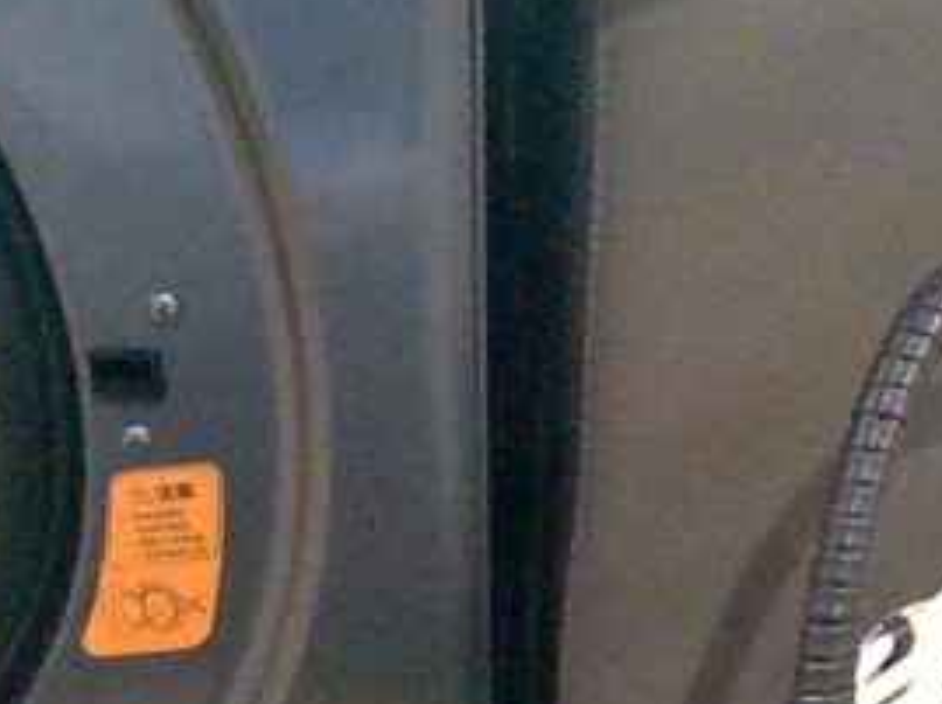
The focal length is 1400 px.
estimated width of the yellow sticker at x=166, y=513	3.0 cm
